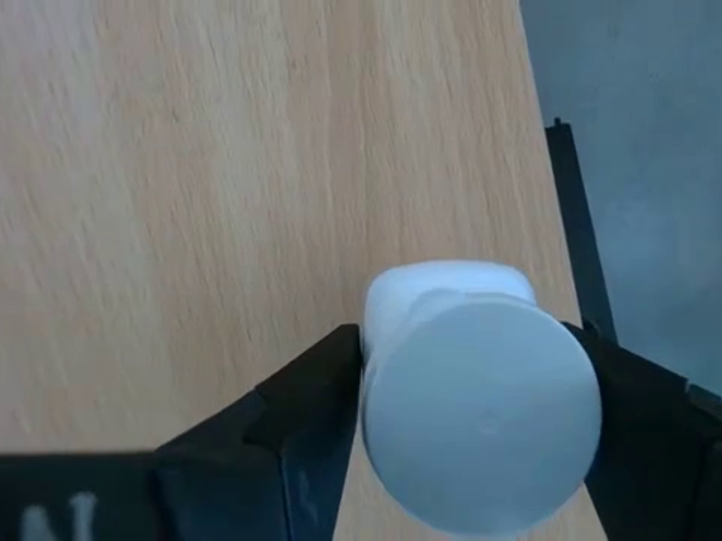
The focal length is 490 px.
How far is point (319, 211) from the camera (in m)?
0.15
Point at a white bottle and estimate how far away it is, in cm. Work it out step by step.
Position in the image: (483, 400)
Opposite edges: (363, 398), (599, 398)
Size in pixels = 599 - 363 = 236 px
Physical size ≈ 3.8 cm
Distance = focal length · physical size / size in pixels = 490 · 3.8 / 236 = 7.9 cm
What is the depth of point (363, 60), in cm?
15.4
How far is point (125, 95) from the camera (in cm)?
14.1
